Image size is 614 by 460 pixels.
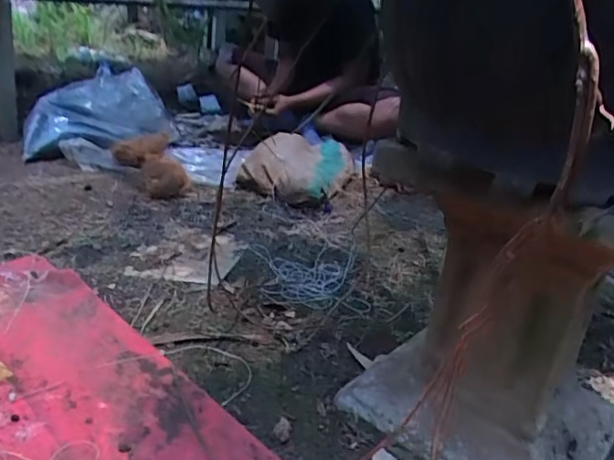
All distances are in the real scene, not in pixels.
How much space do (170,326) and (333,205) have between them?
0.72 m

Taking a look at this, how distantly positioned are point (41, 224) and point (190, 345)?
2.008ft

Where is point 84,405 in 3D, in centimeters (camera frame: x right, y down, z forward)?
(-29.8, 23.6, 70.7)

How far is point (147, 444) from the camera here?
655 mm

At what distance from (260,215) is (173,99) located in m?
1.62

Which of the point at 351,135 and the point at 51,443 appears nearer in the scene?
the point at 51,443

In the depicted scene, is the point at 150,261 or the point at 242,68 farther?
the point at 242,68

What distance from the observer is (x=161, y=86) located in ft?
8.99

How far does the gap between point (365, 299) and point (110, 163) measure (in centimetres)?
100.6

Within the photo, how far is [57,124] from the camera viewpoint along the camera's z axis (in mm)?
1693

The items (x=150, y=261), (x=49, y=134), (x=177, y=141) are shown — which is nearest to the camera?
(x=150, y=261)

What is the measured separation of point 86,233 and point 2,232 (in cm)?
17.5

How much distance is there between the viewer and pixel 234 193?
4.955ft

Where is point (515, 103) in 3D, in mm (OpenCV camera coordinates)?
(200, -121, 505)

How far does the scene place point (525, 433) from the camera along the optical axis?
2.083 ft

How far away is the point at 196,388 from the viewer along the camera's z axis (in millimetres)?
749

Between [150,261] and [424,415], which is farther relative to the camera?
[150,261]

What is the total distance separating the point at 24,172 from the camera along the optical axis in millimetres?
1543

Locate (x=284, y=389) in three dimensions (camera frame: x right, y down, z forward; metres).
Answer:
(-0.033, 0.234, 0.774)

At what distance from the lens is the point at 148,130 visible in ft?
6.37

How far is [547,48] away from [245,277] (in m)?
0.73

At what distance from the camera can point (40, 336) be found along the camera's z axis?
0.82 metres

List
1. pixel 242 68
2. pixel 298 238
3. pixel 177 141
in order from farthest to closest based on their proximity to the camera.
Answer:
pixel 242 68 → pixel 177 141 → pixel 298 238
